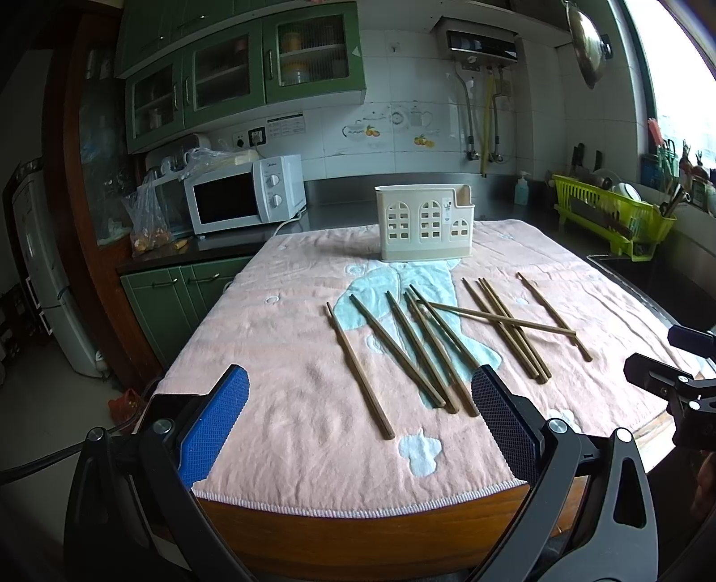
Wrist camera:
The camera is separated from pixel 361,314 by 39.0 cm.
In this image, the depth of pixel 160,306 is roughly 92.1 cm.
The estimated depth of pixel 219,186 from the camera is 89.4 cm.
